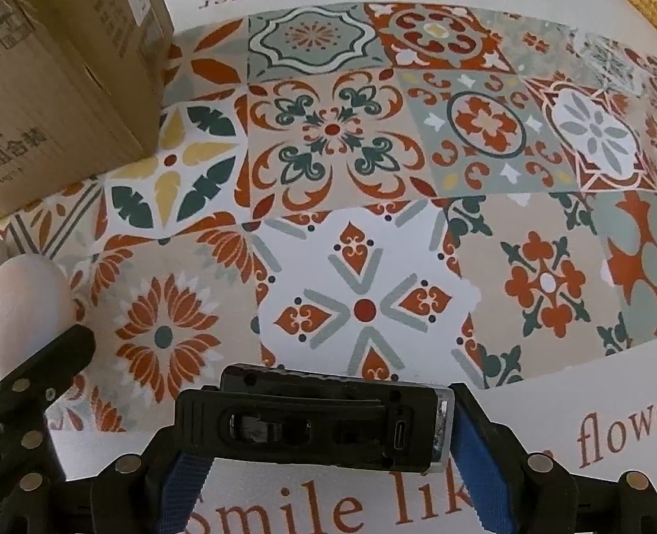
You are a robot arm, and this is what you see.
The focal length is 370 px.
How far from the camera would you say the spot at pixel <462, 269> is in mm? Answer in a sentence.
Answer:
I'd say 160 mm.
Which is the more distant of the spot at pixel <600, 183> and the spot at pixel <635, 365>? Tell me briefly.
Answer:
Farther: the spot at pixel <600, 183>
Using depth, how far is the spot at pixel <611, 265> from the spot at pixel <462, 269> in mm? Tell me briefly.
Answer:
Somewhere around 95 mm.
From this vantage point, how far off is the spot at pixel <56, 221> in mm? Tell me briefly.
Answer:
Estimated at 180 mm.
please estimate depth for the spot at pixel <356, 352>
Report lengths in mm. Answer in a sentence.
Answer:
The depth is 149 mm.
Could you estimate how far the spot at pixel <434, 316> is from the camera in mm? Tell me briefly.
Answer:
Close to 153 mm.
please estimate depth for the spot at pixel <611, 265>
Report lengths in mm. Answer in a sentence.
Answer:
It's about 159 mm away.
